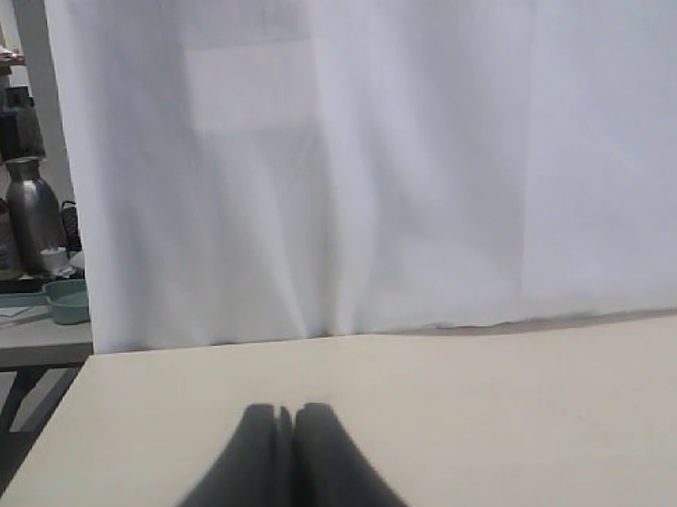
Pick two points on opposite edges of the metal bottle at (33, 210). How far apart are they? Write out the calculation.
True size ≈ 15.2 cm
Opposite edges: (21, 157), (43, 249)
Size in the image = sqrt((43 - 21)^2 + (249 - 157)^2) = 95 px
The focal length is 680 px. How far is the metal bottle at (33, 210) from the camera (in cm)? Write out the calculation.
Distance from the camera = focal length * true size / size in the image = 680 * 15.2 / 95 = 108.8 cm
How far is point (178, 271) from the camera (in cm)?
71.1
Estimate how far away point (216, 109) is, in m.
0.65
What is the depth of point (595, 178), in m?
0.65
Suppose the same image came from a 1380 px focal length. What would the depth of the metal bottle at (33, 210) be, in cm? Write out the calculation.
Distance from the camera = focal length * true size / size in the image = 1380 * 15.2 / 95 = 220.8 cm
